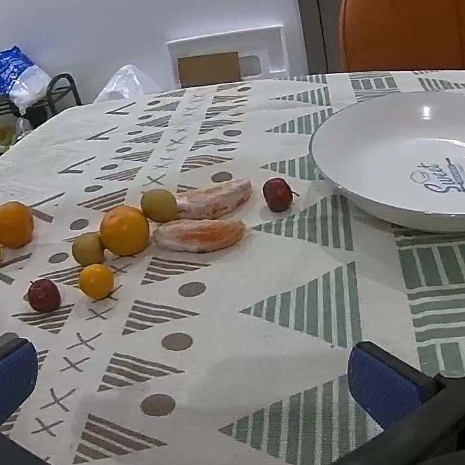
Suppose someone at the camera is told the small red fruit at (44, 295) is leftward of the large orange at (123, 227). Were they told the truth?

yes

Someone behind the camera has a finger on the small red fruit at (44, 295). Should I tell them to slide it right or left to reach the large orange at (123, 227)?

right

